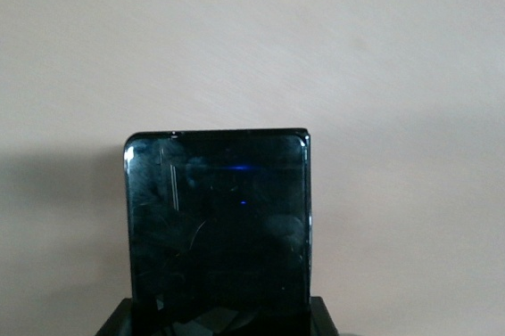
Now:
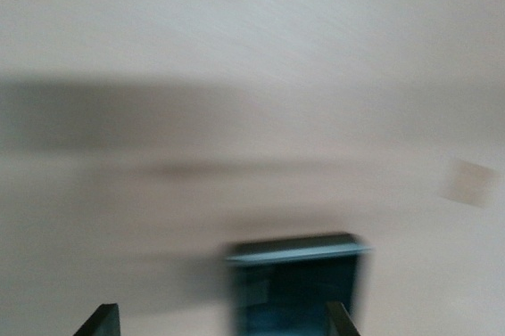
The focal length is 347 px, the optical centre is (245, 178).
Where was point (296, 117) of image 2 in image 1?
[377, 240]
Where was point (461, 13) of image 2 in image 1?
[490, 146]
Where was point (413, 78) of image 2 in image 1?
[462, 198]
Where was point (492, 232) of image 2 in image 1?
out of view
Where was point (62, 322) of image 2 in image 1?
out of view
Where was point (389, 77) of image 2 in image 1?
[444, 199]
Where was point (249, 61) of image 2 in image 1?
[339, 205]
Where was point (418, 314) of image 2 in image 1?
out of view
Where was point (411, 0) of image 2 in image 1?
[452, 143]
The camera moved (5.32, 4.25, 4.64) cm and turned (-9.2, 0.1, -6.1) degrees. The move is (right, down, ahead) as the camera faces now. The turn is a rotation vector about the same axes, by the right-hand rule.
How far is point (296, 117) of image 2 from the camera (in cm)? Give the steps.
Same point in image 1: (377, 240)
Lens distortion: small
Corrected for the turn = (377, 240) rotated by (9.2, -0.1, 6.1) degrees = (370, 197)
Shift in y = 197 - 117 = 80 px
Pixels from centre = 197 - 178 = 19 px
Depth = (focal length × move down - pixels from centre × move ahead) / shift = (347 × 4.25 - 19 × 4.64) / 80 = (1474.75 - 88.16) / 80 = 1386.59 / 80 = 17.3 cm
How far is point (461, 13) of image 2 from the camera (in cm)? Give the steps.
Same point in image 1: (490, 146)
Lens distortion: small
Corrected for the turn = (490, 146) rotated by (9.2, -0.1, 6.1) degrees = (500, 116)
Shift in y = 116 - 13 = 103 px
Pixels from centre = 116 - 178 = -62 px
Depth = (focal length × move down - pixels from centre × move ahead) / shift = (347 × 4.25 - (-62) × 4.64) / 103 = (1474.75 - (-287.68)) / 103 = 1762.43 / 103 = 17.1 cm
